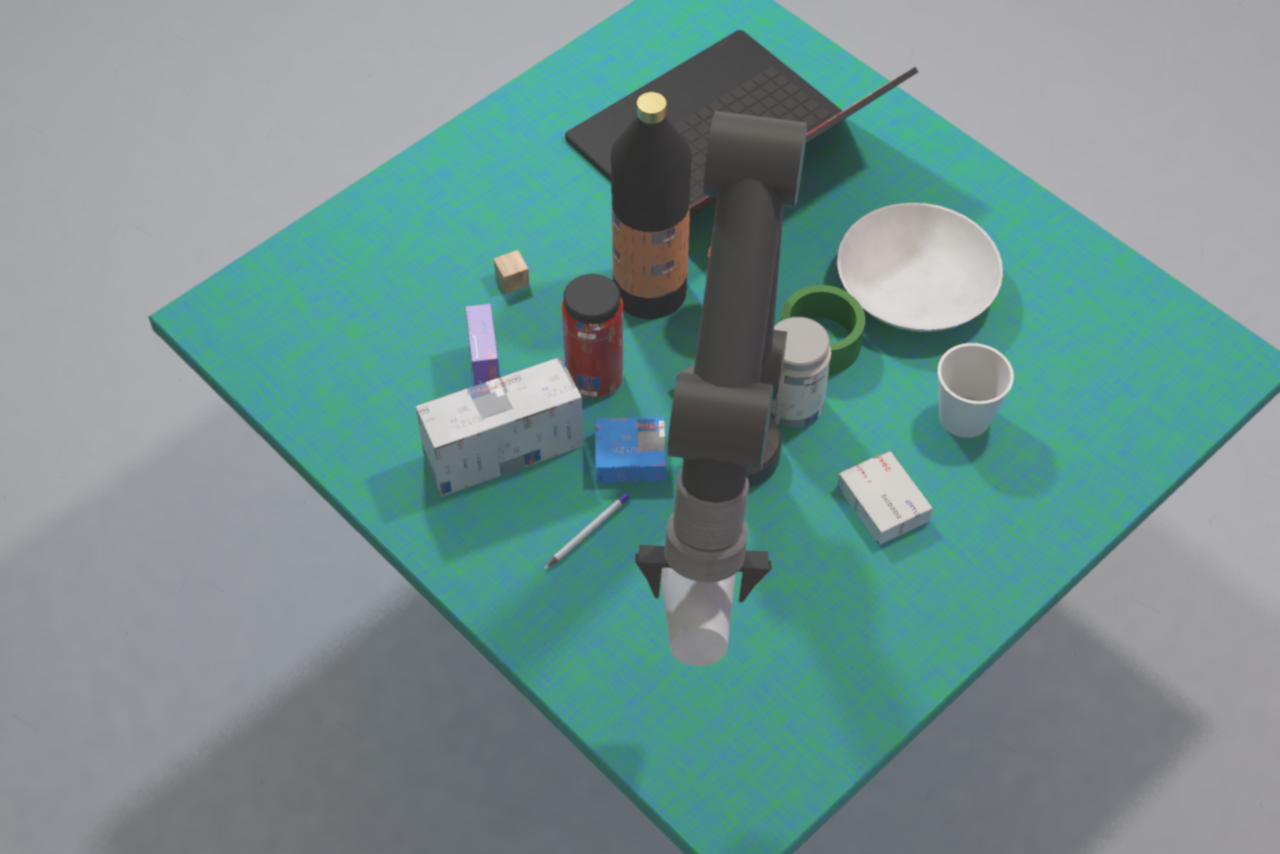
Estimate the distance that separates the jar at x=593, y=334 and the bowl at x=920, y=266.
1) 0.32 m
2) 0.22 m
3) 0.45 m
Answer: 3
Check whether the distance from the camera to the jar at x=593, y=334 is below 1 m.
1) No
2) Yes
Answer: 1
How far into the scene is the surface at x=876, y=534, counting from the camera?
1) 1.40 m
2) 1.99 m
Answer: 2
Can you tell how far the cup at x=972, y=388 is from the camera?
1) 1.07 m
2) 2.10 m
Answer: 2
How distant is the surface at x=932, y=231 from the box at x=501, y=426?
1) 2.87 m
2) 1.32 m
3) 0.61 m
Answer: 3
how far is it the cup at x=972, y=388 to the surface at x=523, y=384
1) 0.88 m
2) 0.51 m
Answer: 2
